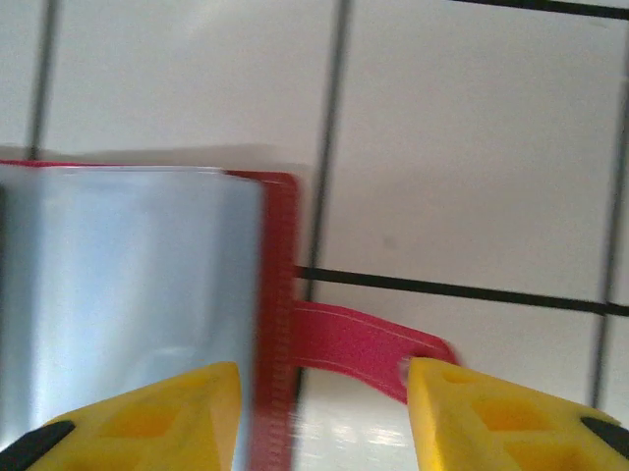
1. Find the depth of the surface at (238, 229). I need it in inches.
4.8 in.
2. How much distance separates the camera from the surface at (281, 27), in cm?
13.1 cm.
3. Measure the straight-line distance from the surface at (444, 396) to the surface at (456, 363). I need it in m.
0.064 m.
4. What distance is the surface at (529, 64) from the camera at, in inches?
5.1 in.
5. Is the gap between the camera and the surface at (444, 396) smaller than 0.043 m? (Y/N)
N.
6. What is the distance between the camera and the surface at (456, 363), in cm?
13.0 cm.
